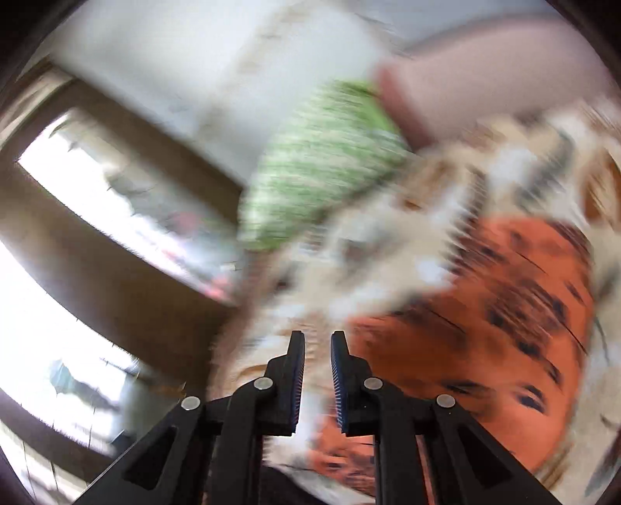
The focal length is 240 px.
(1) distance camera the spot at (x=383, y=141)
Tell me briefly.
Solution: 433 millimeters, roughly.
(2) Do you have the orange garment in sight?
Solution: yep
